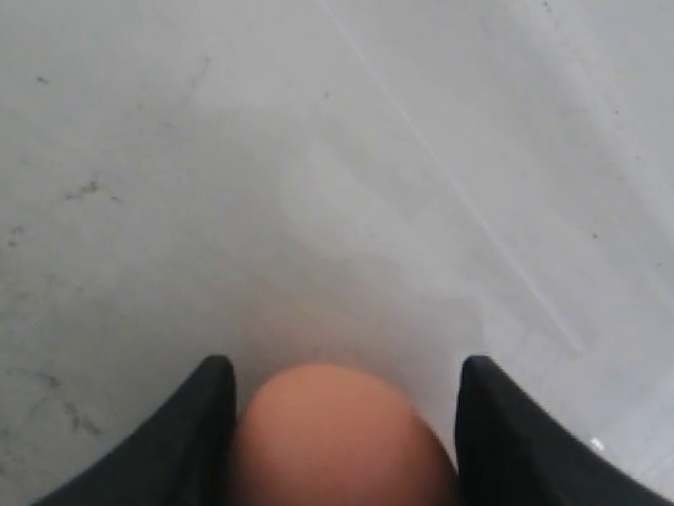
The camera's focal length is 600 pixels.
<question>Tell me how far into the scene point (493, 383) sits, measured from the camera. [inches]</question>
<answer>Roughly 4.0 in.</answer>
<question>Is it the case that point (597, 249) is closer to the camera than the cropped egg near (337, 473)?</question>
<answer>No.</answer>
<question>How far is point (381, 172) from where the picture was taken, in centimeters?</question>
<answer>Roughly 12.5 cm.</answer>
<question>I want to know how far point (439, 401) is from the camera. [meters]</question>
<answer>Roughly 0.134 m.</answer>
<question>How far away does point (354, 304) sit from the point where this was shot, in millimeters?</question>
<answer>Roughly 128 mm.</answer>
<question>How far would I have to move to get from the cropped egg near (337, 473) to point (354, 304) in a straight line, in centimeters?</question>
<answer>Roughly 4.4 cm.</answer>
